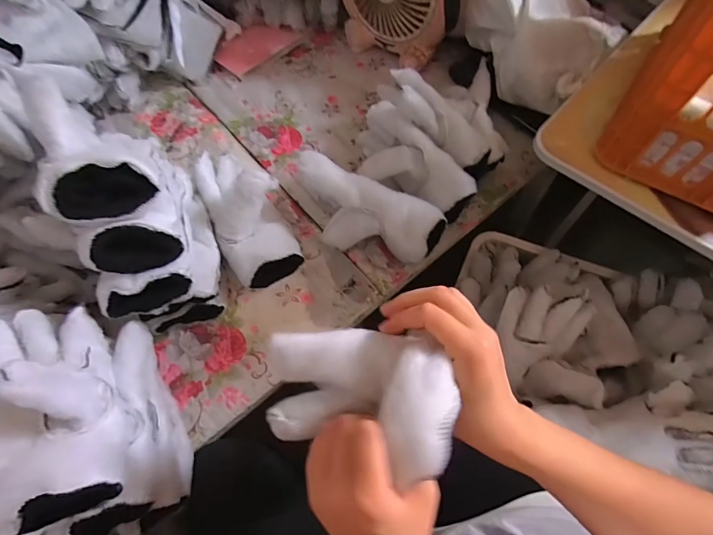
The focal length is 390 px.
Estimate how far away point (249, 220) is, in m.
0.53
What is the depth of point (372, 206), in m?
0.54
